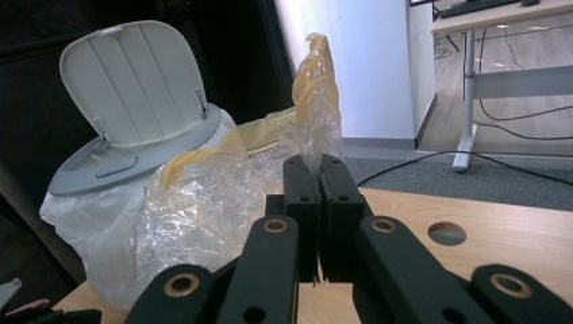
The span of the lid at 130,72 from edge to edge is 16.8 centimetres.
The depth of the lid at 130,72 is 37.7 centimetres.
